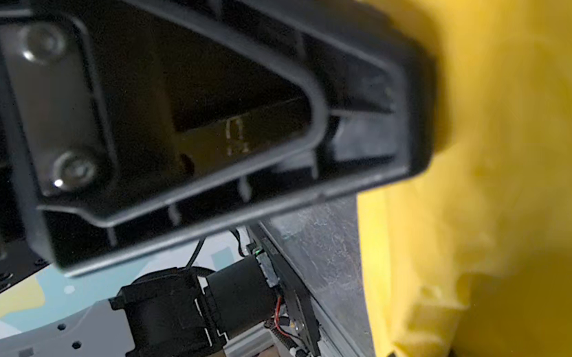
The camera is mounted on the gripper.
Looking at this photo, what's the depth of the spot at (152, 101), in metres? Somewhere near 0.096 metres.
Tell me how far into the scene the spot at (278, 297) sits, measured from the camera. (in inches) 19.2 inches from the camera.
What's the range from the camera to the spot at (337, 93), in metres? Maybe 0.066 metres.
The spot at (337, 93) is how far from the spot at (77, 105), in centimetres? It's about 5.1 centimetres.
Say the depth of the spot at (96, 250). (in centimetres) It's 10.6 centimetres away.
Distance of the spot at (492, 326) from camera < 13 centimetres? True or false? True.
